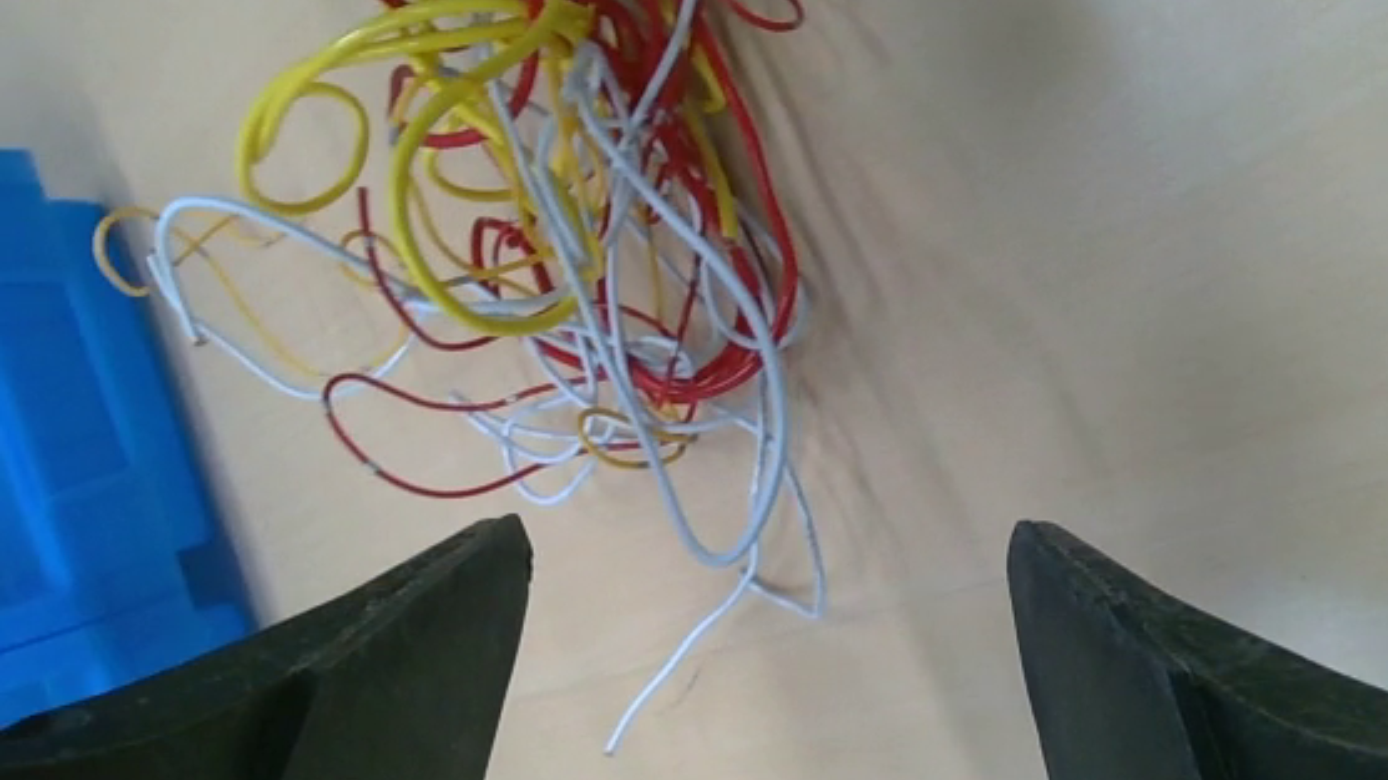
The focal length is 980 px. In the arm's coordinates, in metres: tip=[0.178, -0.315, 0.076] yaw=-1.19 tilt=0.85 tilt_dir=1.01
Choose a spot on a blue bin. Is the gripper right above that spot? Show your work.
Blue bin: at (118, 566)
Where the gripper would land: (934, 455)
Gap right in the picture ≈ -0.265 m
Gap up in the picture ≈ -0.064 m
Picture right, in the arm's axes = (cos(yaw), sin(yaw)) = (cos(-1.19), sin(-1.19)) = (0.372, -0.928)
Picture up, in the arm's axes = (-sin(yaw), cos(yaw)) = (0.928, 0.372)
Move = gap right × picture right + gap up × picture up = -0.265 × (0.372, -0.928) + (-0.064) × (0.928, 0.372) = (-0.158, 0.222) m
New position = tip + move = (0.178, -0.315) + (-0.158, 0.222) = (0.020, -0.093) m
Length of the move = √((-0.158)² + 0.222²) = 0.272 m
Lined up (within 0.02 m)? 0.272 ≥ 0.02, so no
